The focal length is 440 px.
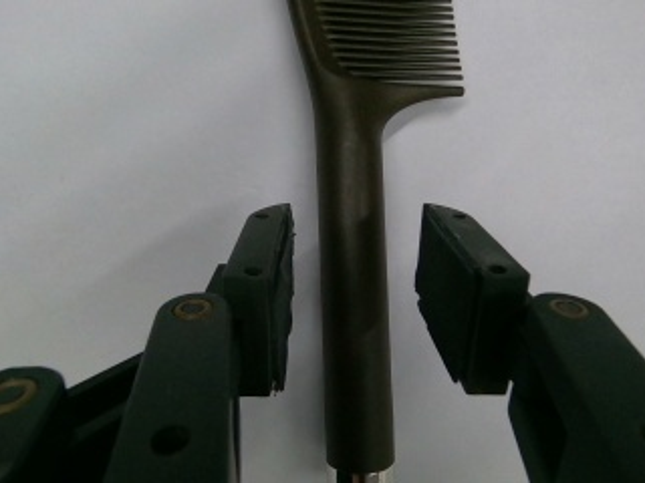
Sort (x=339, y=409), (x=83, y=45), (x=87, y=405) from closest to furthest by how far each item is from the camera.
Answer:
(x=87, y=405), (x=339, y=409), (x=83, y=45)

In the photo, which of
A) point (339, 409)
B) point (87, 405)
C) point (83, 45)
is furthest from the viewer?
point (83, 45)

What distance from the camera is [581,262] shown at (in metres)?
0.139

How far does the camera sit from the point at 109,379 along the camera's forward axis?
0.220ft

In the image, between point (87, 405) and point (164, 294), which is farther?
point (164, 294)

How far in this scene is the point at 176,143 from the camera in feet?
0.419

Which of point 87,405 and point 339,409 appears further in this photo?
point 339,409

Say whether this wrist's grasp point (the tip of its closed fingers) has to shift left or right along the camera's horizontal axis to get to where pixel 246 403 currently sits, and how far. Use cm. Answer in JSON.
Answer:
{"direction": "left", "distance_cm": 3.4}

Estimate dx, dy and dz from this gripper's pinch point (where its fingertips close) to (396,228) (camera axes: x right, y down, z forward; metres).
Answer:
(0.011, -0.010, 0.021)

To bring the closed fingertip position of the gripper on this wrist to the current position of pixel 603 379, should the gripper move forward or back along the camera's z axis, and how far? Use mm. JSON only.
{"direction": "back", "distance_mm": 56}

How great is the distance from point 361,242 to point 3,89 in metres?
0.110

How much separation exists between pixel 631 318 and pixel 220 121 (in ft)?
0.477

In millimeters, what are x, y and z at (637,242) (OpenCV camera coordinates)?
(103, 0, 141)

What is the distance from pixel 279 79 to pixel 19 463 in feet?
0.368

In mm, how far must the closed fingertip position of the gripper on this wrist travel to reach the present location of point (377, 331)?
17

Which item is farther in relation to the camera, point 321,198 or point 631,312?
point 631,312

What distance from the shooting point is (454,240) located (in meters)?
0.087

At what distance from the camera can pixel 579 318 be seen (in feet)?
0.229

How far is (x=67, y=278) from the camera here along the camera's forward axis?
0.125 metres

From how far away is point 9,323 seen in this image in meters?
0.124

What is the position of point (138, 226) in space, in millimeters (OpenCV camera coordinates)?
(-53, -4, 127)

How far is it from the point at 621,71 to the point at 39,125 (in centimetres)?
18.0

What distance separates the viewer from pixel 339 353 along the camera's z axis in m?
0.103

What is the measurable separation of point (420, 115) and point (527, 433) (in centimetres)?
9.5

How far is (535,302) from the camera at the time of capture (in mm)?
74

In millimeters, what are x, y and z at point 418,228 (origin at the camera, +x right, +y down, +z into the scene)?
(30, -4, 134)

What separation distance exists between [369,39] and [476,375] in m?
0.086
